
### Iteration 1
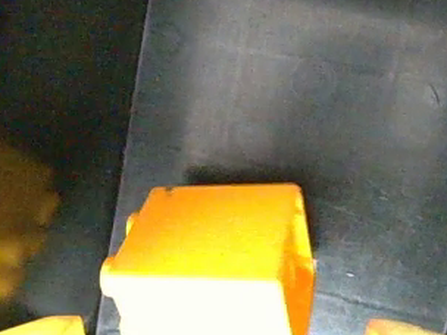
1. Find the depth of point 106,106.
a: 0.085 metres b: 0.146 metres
b

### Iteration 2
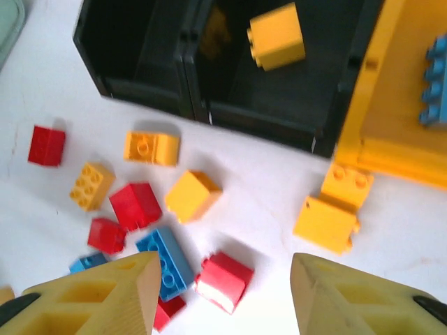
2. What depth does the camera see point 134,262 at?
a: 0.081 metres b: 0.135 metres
a

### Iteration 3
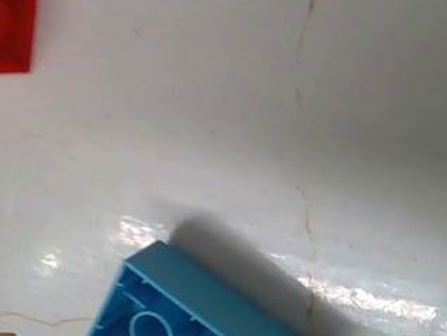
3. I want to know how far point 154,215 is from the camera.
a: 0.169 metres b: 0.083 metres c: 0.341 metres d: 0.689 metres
a
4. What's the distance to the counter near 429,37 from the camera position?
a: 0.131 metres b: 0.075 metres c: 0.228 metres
a
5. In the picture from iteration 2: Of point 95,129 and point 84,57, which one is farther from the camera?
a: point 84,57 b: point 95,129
b
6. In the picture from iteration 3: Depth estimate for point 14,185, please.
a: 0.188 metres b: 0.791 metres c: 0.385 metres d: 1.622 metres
a

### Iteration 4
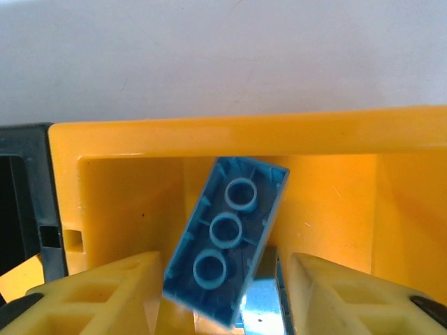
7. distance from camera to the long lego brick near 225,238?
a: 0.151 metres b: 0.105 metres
b
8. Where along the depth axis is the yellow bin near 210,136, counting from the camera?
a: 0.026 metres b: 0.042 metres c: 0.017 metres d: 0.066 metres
d
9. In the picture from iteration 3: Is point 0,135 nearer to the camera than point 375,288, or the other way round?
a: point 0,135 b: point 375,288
b
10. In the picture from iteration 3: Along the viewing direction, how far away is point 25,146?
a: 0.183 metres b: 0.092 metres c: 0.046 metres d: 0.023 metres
a

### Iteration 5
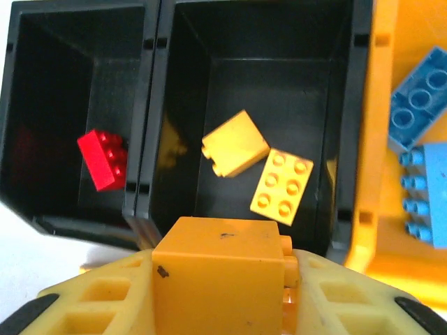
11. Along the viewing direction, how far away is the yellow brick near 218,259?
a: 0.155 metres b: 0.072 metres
b
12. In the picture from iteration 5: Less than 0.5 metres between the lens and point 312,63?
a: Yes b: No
a

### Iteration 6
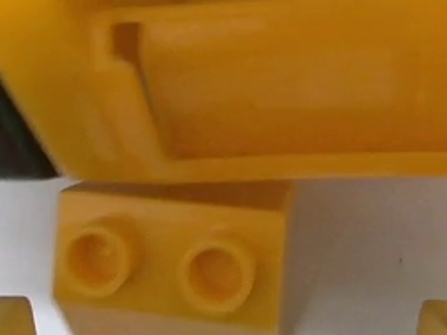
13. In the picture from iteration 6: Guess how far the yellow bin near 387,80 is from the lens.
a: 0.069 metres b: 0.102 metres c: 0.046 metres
a
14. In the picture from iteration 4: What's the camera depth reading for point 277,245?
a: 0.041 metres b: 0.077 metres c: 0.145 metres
c
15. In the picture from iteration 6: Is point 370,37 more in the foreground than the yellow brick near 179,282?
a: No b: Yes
b
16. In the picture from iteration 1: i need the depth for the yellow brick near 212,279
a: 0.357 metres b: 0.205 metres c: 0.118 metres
c
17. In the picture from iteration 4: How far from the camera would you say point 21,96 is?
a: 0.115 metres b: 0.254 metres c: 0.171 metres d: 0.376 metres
c
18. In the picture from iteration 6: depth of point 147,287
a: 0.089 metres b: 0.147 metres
a
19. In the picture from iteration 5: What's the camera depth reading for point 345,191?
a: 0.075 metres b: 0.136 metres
b
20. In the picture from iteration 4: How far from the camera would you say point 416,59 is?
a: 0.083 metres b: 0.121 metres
b
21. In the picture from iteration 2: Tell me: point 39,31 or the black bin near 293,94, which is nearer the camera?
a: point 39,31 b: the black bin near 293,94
b
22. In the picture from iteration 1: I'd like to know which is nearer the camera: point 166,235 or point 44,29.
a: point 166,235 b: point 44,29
b
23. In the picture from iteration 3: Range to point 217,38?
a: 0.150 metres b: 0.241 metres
a
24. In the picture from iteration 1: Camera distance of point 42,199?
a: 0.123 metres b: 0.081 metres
a
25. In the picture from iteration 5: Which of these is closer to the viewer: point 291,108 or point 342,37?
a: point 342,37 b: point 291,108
a
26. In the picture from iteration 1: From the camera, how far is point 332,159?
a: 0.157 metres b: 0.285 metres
a
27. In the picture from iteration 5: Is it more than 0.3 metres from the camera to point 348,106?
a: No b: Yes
a
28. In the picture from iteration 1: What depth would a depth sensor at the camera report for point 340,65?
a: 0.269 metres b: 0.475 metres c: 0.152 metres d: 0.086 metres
c
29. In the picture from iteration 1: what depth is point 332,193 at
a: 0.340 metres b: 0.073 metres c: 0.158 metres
c
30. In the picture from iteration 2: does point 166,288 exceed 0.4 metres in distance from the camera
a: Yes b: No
b
